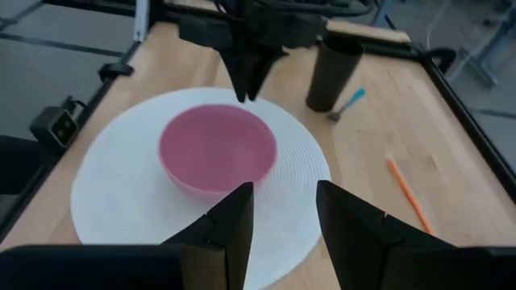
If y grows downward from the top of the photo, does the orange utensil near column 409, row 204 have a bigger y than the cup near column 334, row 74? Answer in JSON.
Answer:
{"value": "yes"}
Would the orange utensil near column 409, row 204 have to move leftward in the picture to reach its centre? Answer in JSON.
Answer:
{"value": "yes"}
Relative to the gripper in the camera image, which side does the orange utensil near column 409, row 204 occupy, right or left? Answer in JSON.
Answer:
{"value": "right"}
